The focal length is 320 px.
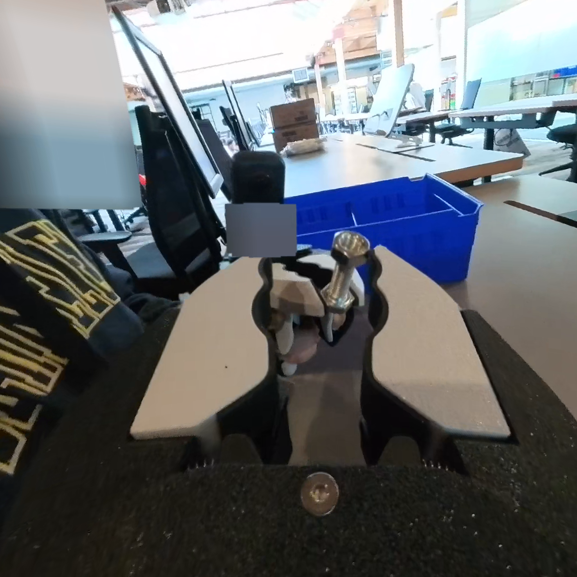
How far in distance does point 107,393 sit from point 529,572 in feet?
0.258

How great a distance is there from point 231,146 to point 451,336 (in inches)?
164.33

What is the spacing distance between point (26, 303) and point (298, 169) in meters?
1.144

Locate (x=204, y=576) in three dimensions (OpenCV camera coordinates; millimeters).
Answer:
(-10, 37, 43)

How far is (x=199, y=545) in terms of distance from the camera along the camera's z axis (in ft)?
0.151

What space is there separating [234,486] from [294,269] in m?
0.191

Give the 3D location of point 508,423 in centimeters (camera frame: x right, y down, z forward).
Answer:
(4.3, 2.6, 5.8)

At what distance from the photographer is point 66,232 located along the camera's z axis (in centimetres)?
31.7

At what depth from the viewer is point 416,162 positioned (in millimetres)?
895

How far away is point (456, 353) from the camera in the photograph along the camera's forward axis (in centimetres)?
7.3

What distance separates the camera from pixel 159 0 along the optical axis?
4.417 meters

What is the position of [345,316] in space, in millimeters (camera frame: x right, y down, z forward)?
(41, 18, 213)

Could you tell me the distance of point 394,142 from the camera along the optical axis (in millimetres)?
1333

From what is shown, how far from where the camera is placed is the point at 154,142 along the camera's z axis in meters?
1.015

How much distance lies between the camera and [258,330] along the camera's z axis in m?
0.085

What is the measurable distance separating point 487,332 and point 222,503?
0.071m

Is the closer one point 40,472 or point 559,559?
point 559,559

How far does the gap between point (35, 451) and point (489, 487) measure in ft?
0.700

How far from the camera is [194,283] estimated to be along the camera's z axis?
1.229m
